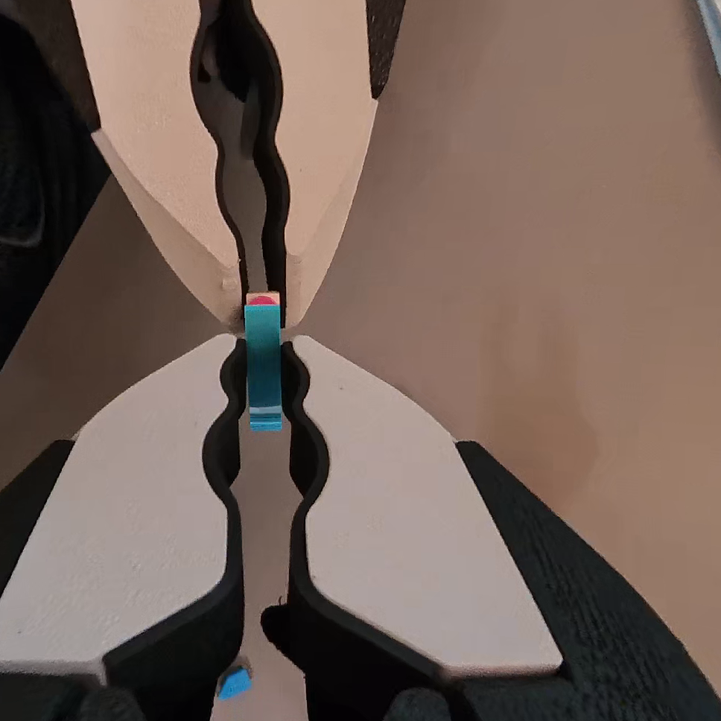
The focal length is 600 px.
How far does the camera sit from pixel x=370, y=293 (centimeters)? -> 23.7cm
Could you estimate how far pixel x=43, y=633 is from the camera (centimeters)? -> 6.1cm
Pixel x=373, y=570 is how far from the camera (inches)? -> 2.9in
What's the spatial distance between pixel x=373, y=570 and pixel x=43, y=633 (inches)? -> 1.5in
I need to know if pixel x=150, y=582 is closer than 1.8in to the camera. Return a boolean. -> false
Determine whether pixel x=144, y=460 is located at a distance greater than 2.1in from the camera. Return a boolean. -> true
